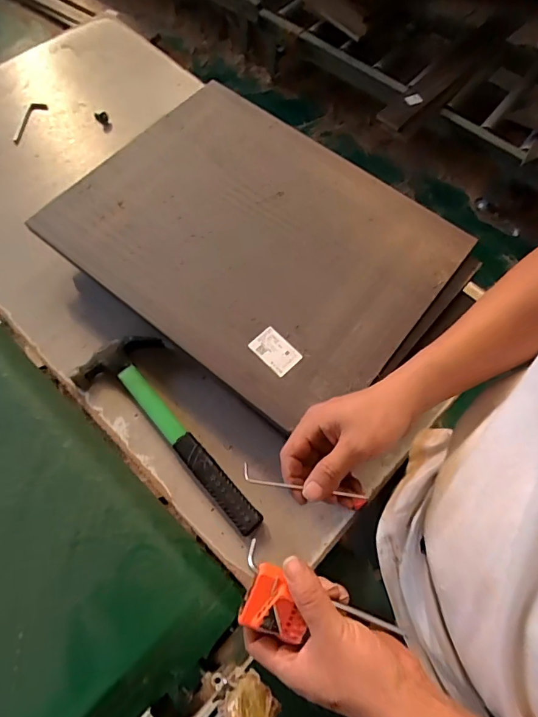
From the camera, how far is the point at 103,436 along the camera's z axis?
23.00 inches

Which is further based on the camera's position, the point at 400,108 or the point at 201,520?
the point at 400,108

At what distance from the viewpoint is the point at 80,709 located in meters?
0.434

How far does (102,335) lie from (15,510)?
0.812 feet

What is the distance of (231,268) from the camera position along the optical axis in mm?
588

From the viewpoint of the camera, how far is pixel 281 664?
352mm

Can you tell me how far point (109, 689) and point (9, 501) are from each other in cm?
23.7

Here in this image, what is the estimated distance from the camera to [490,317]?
41.2 centimetres

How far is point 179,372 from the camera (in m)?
0.626

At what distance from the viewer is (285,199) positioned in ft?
2.118

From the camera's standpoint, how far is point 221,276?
58.5cm

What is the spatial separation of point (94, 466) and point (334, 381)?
0.315 m

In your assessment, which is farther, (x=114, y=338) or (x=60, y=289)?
(x=60, y=289)

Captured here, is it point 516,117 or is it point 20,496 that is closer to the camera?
point 20,496

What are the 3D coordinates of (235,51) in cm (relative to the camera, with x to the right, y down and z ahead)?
(-16.7, -154.7, 219.3)

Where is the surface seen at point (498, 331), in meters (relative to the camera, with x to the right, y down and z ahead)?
(0.214, -0.025, 0.406)

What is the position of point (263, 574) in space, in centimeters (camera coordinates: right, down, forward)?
(-0.4, 18.1, 36.4)

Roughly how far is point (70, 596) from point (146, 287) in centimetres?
37.0

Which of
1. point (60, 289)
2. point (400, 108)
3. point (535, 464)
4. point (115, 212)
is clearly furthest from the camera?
point (400, 108)

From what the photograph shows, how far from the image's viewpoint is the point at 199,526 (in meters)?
0.547

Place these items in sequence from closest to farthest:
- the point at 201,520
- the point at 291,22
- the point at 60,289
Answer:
the point at 201,520 < the point at 60,289 < the point at 291,22

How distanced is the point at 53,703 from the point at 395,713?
344 millimetres

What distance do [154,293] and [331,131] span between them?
1.751 m
